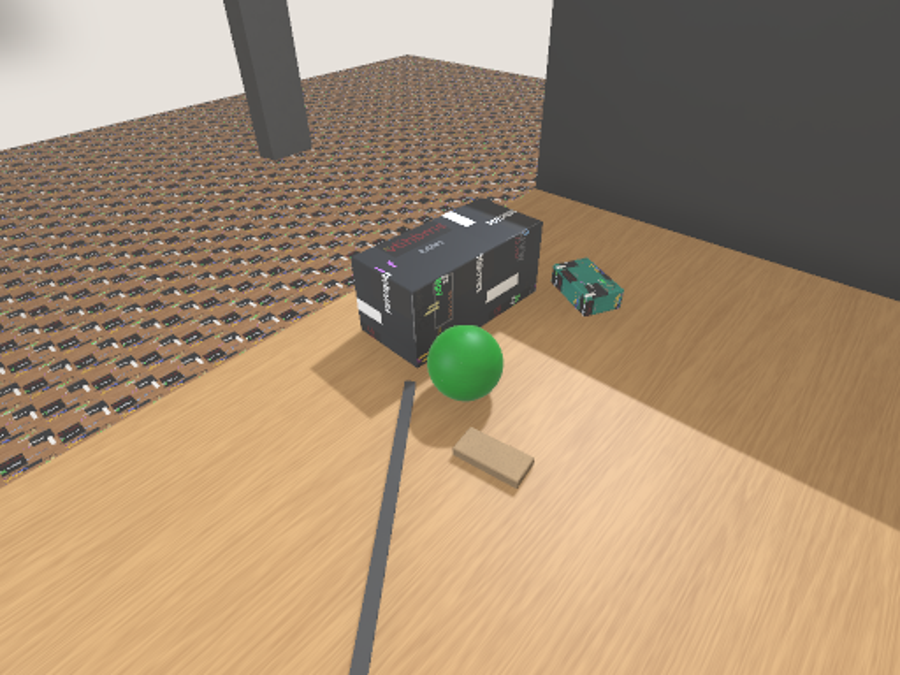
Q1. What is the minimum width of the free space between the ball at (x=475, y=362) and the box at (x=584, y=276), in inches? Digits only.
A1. 5

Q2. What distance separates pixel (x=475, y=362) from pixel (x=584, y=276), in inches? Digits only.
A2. 7

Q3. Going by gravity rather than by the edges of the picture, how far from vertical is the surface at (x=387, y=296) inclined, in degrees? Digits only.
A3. 0

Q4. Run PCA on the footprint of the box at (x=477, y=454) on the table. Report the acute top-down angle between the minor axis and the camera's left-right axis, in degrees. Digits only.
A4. 55

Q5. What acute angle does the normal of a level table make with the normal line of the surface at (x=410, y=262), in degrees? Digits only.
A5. 0

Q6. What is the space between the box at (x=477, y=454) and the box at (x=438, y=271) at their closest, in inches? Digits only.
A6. 3

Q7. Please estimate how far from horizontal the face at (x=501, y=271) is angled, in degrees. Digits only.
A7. 90

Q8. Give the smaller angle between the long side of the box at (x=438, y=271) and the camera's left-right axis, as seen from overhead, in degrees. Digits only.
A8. 45

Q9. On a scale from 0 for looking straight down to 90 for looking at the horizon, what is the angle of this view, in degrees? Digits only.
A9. 51

